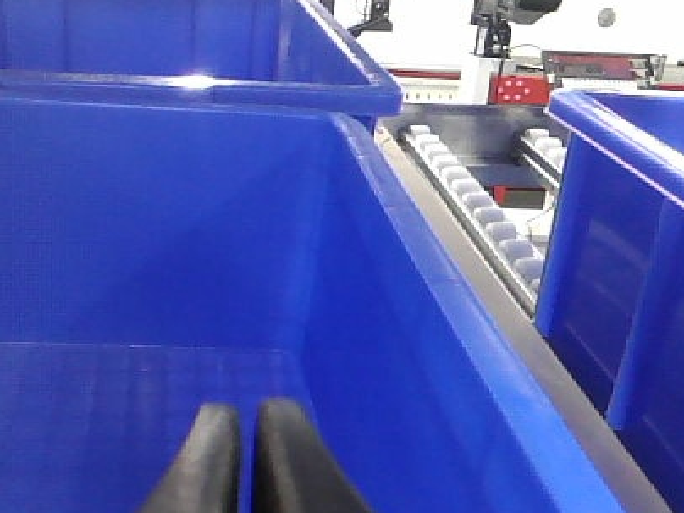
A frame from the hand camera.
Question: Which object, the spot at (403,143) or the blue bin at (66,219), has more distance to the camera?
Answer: I'd go with the spot at (403,143).

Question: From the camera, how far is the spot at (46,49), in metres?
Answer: It's about 0.911 metres away.

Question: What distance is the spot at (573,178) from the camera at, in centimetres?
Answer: 54.4 centimetres.

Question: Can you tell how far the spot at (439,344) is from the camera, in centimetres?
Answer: It's roughly 28.8 centimetres from the lens.

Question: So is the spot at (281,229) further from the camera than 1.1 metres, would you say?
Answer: No.

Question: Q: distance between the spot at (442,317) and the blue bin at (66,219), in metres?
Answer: 0.271 metres

